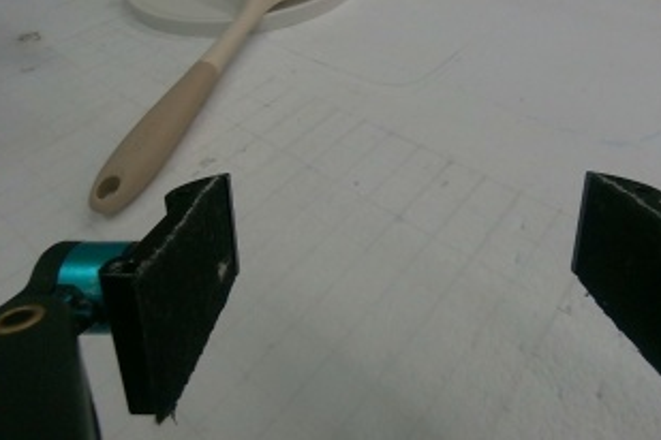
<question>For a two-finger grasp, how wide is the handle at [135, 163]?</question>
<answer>Around 2.2 cm across.</answer>
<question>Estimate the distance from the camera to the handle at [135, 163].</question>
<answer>23.4 cm.</answer>
